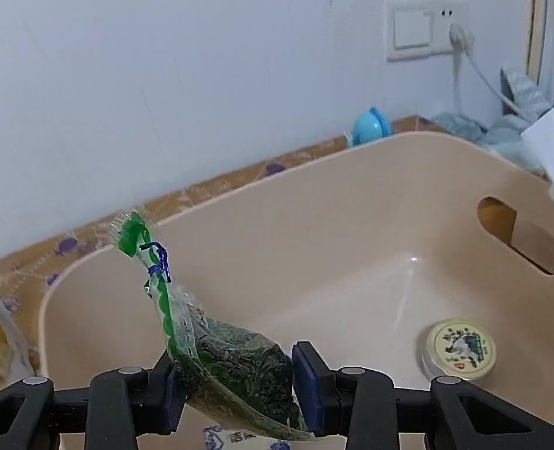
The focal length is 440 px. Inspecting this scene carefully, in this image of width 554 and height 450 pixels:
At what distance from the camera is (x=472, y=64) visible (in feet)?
2.142

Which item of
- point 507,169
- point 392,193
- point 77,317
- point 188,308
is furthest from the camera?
point 392,193

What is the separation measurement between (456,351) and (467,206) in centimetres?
11.0

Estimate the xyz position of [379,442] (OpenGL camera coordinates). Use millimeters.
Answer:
(19, -39, -70)

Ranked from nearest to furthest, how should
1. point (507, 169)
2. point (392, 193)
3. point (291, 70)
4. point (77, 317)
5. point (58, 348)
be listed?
point (58, 348) → point (77, 317) → point (507, 169) → point (392, 193) → point (291, 70)

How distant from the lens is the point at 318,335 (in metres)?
0.313

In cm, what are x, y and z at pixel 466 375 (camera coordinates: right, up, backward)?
(12.4, -9.5, -25.3)

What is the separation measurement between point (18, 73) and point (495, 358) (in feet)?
1.523

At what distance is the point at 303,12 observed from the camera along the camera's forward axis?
1.525 feet

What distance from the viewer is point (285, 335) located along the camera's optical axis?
1.027 ft

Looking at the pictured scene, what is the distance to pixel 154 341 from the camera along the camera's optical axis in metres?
0.272

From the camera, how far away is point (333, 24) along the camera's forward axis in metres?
0.492

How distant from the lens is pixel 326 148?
0.545m

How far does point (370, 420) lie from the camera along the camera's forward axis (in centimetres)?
7.9

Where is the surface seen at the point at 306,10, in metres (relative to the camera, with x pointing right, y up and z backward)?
(0.037, 0.248, -0.465)

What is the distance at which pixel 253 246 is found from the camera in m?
0.284

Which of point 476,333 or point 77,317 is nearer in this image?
point 77,317

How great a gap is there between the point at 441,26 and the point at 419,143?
37.5 centimetres

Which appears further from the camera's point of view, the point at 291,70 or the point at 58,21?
the point at 291,70

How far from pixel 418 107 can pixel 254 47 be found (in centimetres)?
29.9

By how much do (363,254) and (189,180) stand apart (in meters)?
0.245

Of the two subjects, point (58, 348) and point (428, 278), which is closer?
point (58, 348)

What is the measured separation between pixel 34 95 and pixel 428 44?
20.45 inches
